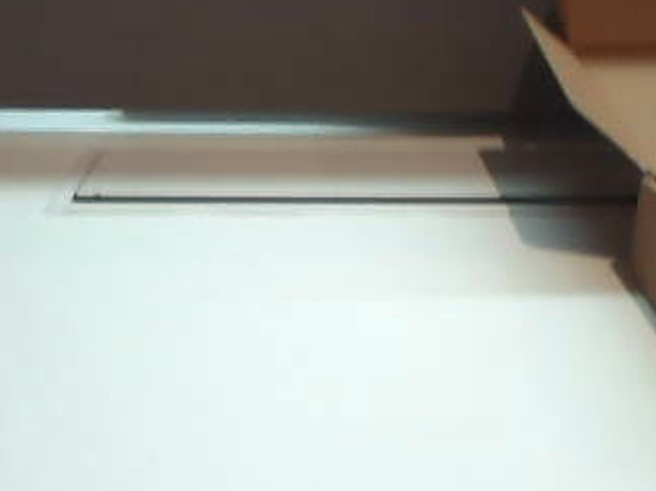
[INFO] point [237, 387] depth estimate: 424 mm
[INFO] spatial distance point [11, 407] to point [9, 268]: 141 mm
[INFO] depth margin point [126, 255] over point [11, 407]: 135 mm
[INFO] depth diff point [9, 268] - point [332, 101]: -195 mm
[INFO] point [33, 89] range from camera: 724 mm
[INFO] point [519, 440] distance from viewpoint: 387 mm
